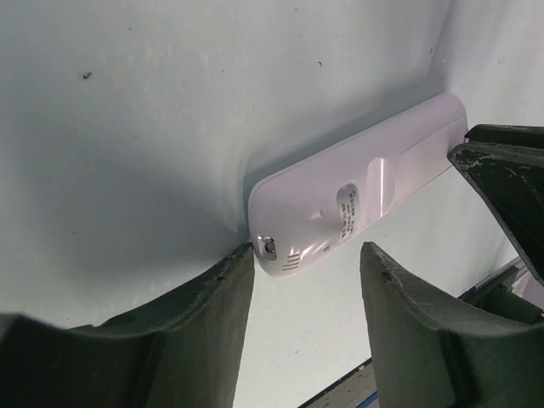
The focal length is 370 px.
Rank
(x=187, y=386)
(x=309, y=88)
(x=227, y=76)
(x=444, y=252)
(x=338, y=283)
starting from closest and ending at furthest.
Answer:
1. (x=187, y=386)
2. (x=227, y=76)
3. (x=309, y=88)
4. (x=338, y=283)
5. (x=444, y=252)

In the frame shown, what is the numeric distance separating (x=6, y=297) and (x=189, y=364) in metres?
0.06

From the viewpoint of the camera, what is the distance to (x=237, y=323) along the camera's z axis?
0.12 m

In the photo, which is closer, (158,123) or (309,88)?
(158,123)

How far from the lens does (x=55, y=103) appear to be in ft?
0.30

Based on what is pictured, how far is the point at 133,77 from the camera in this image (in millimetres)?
100

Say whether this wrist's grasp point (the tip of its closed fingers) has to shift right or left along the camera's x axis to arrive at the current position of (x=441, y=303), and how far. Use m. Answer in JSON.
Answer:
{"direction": "right", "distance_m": 0.026}

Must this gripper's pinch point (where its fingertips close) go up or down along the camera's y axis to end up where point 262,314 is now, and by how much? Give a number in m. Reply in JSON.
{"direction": "down", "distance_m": 0.034}

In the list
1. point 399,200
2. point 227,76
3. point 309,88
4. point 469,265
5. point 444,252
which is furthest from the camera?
point 469,265

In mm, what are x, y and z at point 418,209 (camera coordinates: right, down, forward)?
(100, 4, 241)

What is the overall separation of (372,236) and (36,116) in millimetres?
175

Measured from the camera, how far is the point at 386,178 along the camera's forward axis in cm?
15.7

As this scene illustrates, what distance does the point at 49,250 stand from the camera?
4.15 inches

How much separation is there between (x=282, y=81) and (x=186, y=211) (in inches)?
2.21

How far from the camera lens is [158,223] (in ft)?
0.40

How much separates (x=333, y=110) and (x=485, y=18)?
0.415ft

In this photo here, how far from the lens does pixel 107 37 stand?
0.304 ft

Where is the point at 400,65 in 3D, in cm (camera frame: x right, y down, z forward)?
(6.1, -6.5, 16.6)

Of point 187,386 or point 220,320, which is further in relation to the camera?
point 220,320

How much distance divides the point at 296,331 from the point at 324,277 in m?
0.04

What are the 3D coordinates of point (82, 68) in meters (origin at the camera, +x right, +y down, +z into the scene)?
(-0.045, -0.033, 0.092)

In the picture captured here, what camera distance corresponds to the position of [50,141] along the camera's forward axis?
9.5cm

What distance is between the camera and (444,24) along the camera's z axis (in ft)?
0.57

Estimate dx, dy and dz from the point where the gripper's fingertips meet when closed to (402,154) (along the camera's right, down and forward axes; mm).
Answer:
(46, -42, 13)

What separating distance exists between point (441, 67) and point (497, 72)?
80 millimetres

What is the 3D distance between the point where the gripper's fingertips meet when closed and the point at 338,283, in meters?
0.07

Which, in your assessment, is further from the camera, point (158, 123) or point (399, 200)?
point (399, 200)
